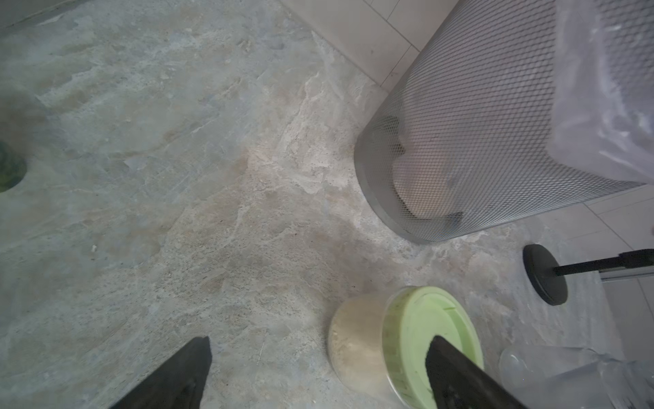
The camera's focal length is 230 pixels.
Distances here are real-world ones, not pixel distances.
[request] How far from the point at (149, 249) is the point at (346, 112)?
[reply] about 12.6 inches
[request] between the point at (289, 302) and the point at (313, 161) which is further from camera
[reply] the point at (313, 161)
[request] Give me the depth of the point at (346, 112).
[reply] about 14.7 inches
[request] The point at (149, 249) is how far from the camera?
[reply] about 7.7 inches
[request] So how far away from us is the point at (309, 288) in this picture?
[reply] about 9.5 inches
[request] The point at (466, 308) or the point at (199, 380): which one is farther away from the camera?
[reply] the point at (466, 308)
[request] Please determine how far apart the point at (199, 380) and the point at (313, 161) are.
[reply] about 10.1 inches
